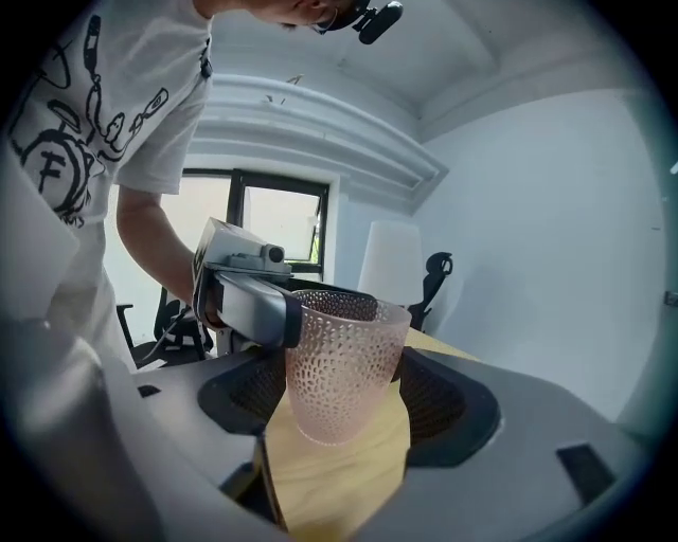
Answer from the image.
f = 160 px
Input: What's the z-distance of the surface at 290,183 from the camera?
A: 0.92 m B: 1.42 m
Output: B
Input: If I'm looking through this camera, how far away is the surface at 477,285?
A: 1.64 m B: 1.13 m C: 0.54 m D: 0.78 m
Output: B
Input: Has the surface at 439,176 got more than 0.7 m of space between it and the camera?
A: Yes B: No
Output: A
